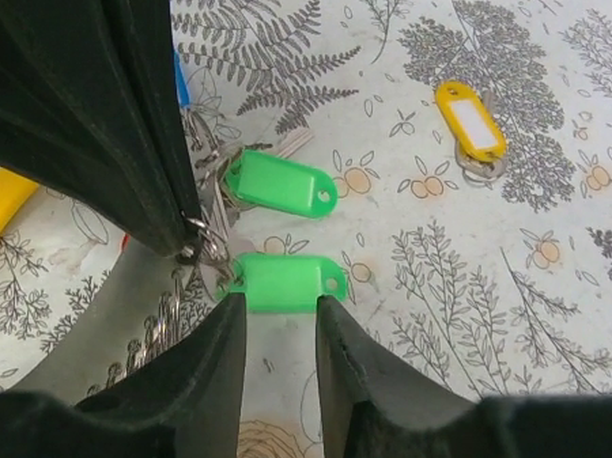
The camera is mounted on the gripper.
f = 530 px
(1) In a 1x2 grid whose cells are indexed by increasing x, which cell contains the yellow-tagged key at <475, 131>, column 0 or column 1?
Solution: column 1
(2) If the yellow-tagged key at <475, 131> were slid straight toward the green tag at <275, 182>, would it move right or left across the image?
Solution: left
